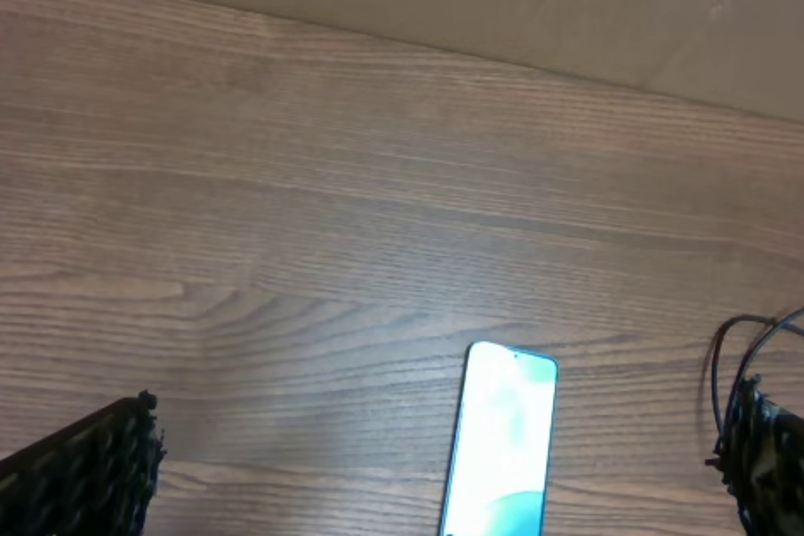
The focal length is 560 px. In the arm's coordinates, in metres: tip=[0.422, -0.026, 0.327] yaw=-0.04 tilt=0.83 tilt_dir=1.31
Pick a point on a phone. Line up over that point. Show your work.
Phone: pixel (495, 499)
Spot straight below the gripper: (312, 434)
Offset right in the image ~ 0.136 m
Offset up in the image ~ -0.044 m
Image right, in the arm's axes = (cos(yaw), sin(yaw)) = (cos(-0.04), sin(-0.04)) = (0.999, -0.040)
Image up, in the arm's axes = (-sin(yaw), cos(yaw)) = (0.040, 0.999)
Move = offset right * image right + offset up * image up = 0.136 * (0.999, -0.040) + (-0.044) * (0.040, 0.999) = (0.134, -0.049) m
Goal = tip + move = (0.422, -0.026) + (0.134, -0.049) = (0.556, -0.075) m
Distance to move = sqrt(0.134**2 + (-0.049)**2) = 0.143 m
Lined up to begin with (within 0.02 m)? 0.143 >= 0.02, so no
